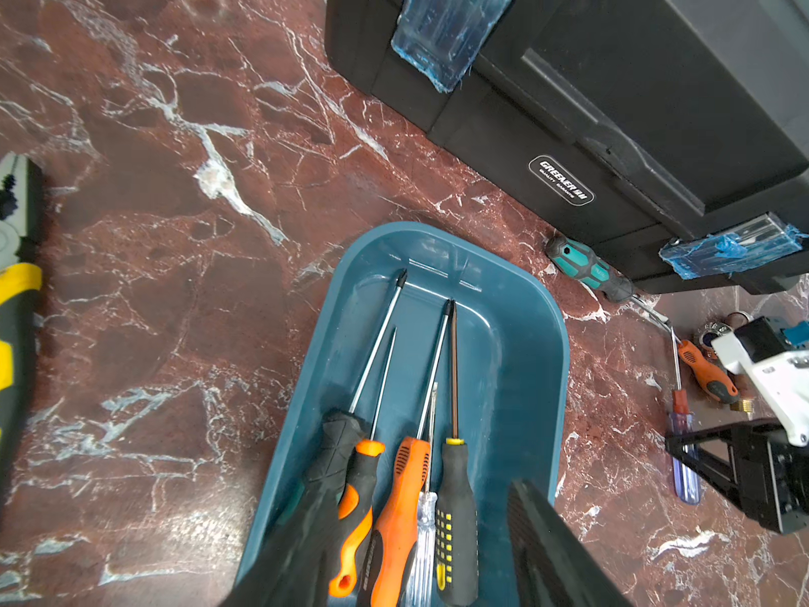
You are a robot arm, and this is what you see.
### Which direction and how far sideways to align the fingertips with the black-and-yellow screwdriver at pixel (454, 496)?
(a) left 2.3 cm (b) right 2.3 cm
(b) right 2.3 cm

### If you want to line up with the orange handle at pixel (714, 380), is it a left or a right move?
(a) left (b) right
(b) right

### Distance-wise, which is closer to the fingertips: the shallow teal plastic storage box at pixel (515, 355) or the orange screwdriver at pixel (390, 555)?
(a) the shallow teal plastic storage box (b) the orange screwdriver
(b) the orange screwdriver

### How far forward of the tool tip is the orange handle at pixel (714, 380), along the tool axis?
(a) 22.8 cm (b) 40.2 cm (c) 70.7 cm
(a) 22.8 cm

### How far should I advance the hand so its fingertips are level with the black-and-yellow screwdriver at pixel (454, 496)?
(a) 8.8 cm (b) 31.8 cm (c) 16.7 cm (d) 60.6 cm
(a) 8.8 cm

